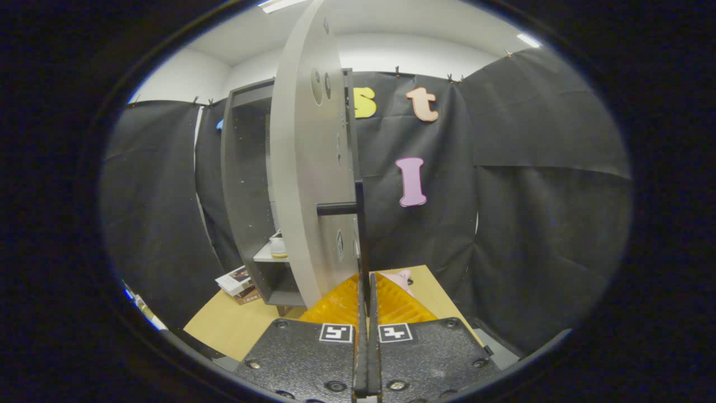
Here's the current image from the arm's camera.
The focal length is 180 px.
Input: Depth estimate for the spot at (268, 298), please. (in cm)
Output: 51.2 cm
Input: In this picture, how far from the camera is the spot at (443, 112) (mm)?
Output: 905 mm
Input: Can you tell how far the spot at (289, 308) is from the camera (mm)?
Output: 603 mm
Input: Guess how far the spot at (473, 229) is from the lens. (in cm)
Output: 99.3 cm
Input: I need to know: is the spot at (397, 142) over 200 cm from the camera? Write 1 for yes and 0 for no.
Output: 0
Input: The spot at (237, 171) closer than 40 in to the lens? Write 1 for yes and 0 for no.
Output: 1
